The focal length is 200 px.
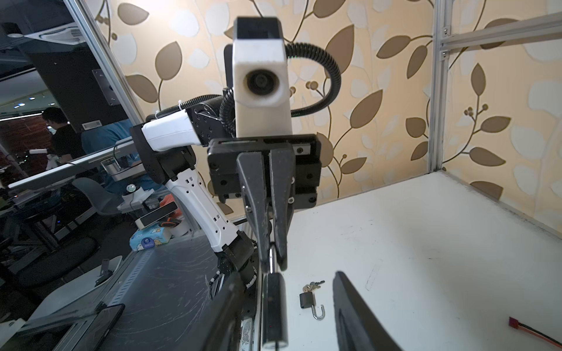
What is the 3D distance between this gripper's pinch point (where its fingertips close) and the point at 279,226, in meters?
0.037

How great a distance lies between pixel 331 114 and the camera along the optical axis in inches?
28.39

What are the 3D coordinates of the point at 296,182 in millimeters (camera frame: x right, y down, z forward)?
(8, 11, 193)

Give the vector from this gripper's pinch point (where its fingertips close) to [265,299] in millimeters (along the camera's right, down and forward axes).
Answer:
(-10, 11, 5)

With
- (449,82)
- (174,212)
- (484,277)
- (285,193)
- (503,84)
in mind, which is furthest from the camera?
(174,212)

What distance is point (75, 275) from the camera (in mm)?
1166

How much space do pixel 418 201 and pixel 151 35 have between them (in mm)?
973

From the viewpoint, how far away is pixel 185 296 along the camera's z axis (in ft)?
1.862

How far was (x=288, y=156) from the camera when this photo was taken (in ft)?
0.517

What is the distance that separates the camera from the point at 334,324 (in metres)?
0.418

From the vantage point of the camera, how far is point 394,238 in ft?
1.838

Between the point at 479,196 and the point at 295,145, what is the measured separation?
0.735m

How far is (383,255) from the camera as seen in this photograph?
0.524 m

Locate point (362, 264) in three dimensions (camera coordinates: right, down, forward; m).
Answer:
(0.196, 0.231, 0.518)

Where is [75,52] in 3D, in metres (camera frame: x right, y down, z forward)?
(-0.692, -0.357, 0.638)

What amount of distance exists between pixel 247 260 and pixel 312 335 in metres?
0.221

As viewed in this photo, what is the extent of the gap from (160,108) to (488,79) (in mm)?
1001

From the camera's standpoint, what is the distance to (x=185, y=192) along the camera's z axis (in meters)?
0.444

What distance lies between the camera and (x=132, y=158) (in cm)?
75.2

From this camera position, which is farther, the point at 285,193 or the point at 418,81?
the point at 418,81

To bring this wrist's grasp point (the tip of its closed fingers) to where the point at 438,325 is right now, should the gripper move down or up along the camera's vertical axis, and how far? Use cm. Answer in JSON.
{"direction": "down", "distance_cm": 22.3}

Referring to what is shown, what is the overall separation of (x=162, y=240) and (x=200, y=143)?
698 mm

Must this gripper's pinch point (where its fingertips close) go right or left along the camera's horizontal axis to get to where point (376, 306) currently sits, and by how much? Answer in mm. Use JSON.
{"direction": "right", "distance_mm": 190}

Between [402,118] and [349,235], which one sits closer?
[349,235]

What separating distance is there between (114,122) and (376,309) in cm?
101.1

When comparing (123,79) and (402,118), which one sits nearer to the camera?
(123,79)

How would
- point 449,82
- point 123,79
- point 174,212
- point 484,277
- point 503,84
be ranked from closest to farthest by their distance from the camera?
point 484,277 < point 503,84 < point 123,79 < point 449,82 < point 174,212
